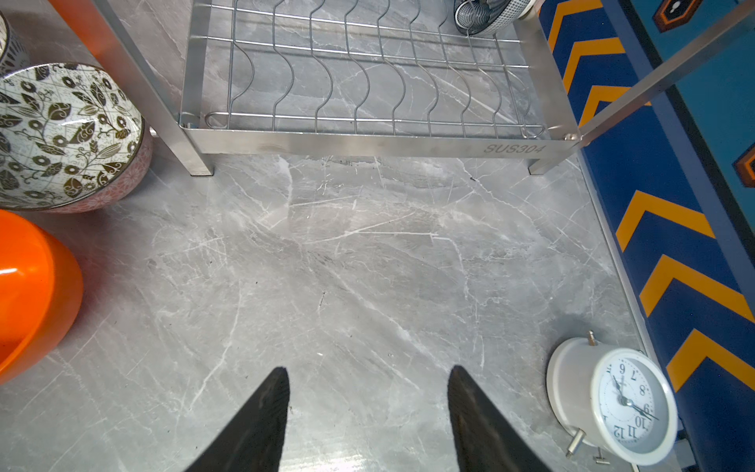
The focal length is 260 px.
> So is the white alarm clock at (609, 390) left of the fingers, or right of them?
right
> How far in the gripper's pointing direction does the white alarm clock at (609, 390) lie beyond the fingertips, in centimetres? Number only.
8.3
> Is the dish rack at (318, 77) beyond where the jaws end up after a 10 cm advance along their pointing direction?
Yes
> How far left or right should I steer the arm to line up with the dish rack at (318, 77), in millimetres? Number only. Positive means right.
-64
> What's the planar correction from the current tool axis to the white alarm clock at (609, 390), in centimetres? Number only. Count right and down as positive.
20.2, 12.5
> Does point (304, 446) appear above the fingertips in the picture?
No
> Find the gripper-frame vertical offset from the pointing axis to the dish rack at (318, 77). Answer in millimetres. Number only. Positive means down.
-99
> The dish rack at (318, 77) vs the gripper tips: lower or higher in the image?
Higher
